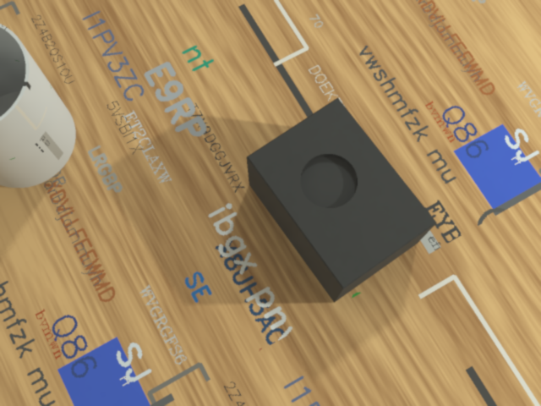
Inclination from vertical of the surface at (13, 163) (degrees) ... 0 deg
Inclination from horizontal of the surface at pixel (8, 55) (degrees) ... 90 deg
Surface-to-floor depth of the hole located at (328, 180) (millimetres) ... 3 millimetres
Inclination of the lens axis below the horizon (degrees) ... 74 deg
